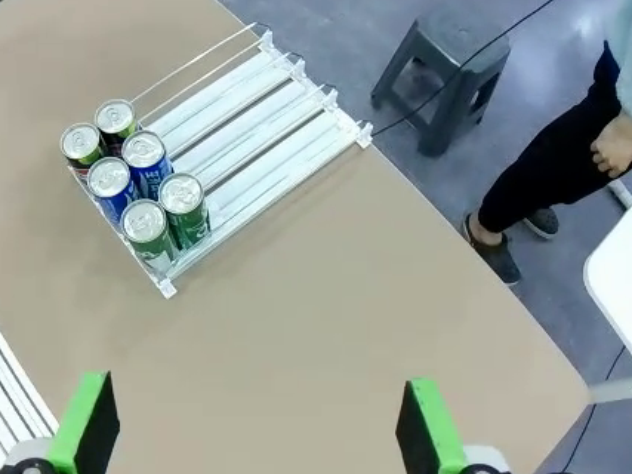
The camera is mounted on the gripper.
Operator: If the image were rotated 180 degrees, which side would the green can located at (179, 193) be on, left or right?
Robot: right
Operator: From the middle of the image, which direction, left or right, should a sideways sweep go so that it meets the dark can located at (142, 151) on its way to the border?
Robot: left
